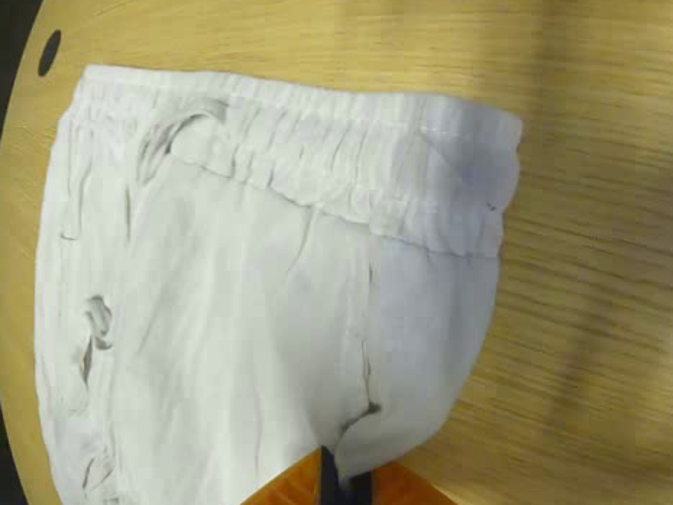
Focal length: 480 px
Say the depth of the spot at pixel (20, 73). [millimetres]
444
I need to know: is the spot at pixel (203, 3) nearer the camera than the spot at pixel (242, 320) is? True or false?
false
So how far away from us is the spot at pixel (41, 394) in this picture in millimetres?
331
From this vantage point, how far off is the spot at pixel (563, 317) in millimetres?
116
